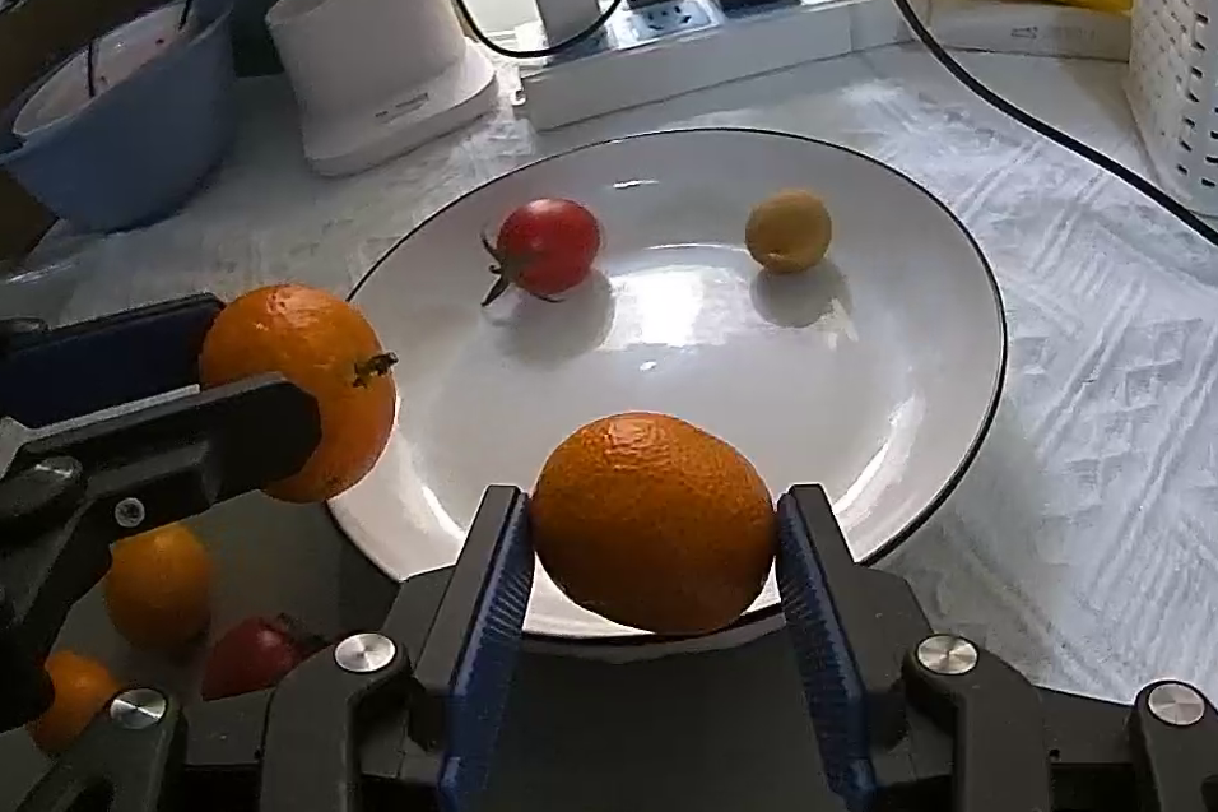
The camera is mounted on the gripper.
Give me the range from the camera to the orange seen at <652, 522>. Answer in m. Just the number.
0.105
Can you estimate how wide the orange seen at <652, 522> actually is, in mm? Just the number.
36
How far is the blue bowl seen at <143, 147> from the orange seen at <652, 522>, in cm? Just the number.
34.0
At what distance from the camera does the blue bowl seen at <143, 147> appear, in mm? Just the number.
316
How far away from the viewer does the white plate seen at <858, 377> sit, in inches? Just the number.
7.7
